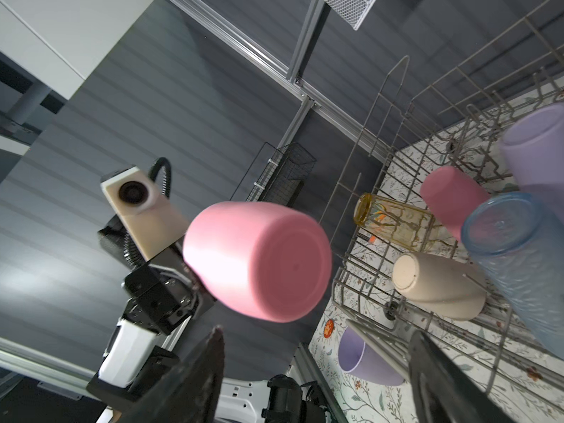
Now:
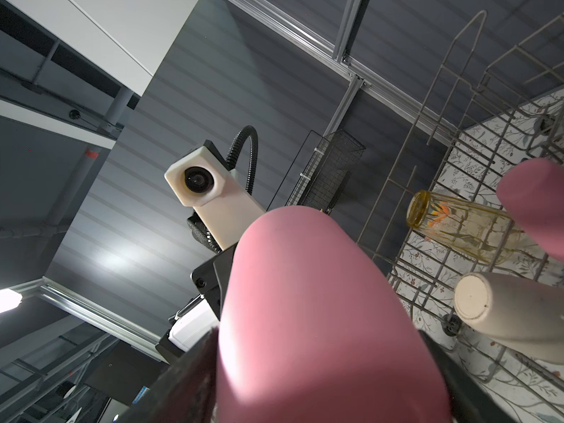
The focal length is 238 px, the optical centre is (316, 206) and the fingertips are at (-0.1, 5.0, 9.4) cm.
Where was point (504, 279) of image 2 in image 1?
[427, 255]
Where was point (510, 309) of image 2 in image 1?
[431, 277]
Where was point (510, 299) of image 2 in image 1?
[431, 269]
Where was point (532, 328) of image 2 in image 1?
[446, 290]
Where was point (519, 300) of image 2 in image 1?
[437, 270]
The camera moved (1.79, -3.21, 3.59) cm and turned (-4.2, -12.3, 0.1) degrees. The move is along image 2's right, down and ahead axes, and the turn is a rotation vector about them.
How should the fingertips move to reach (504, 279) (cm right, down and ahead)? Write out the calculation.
Match in image 1: (427, 255)
Lens distortion: small
Without the rotation = (427, 255) rotated by (4.2, 12.3, -0.1) degrees = (495, 242)
Parallax in y = 242 − 279 = -37 px
Pixels from centre = 242 − 206 = 36 px
Depth = (focal length × move down − pixels from centre × move ahead) / parallax = (238 × (-3.21) − 36 × 3.59) / (-37) = (-763.98 − 129.24) / (-37) = -893.22 / (-37) = 24.1 cm
Right of the camera ≈ 19.1 cm
Down from the camera ≈ 7.0 cm
From the fingertips = (right, down, depth) − fingertips = (19.1, 7.0, 24.1) − (-0.1, 5.0, 9.4) = (19.2, 2.0, 14.7) cm
Between the fingers? no
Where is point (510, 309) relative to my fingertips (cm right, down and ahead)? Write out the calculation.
Match in image 1: (431, 277)
Lens distortion: small
Without the rotation = (431, 277) rotated by (4.2, 12.3, -0.1) degrees = (499, 267)
Parallax in y = 267 − 309 = -42 px
Pixels from centre = 267 − 206 = 61 px
Depth = (focal length × move down − pixels from centre × move ahead) / parallax = (238 × (-3.21) − 61 × 3.59) / (-42) = (-763.98 − 218.99) / (-42) = -982.97 / (-42) = 23.4 cm
Right of the camera ≈ 19.2 cm
Down from the camera ≈ 9.5 cm
From the fingertips = (right, down, depth) − fingertips = (19.2, 9.5, 23.4) − (-0.1, 5.0, 9.4) = (19.3, 4.5, 14.0) cm
Between the fingers? no
